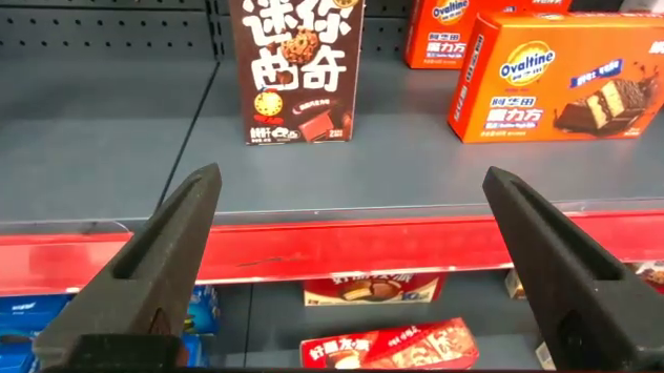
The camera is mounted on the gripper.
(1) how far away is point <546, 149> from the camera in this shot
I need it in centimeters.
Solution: Looks like 31.0 centimeters.
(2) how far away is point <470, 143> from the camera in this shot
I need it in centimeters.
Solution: Looks like 31.5 centimeters.
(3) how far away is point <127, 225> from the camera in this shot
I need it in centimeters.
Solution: Looks like 22.4 centimeters.
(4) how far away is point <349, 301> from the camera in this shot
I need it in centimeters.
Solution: Looks like 65.1 centimeters.
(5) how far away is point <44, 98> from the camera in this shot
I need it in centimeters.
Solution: Looks like 35.2 centimeters.
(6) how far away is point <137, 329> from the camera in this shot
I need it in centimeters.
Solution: Looks like 6.6 centimeters.
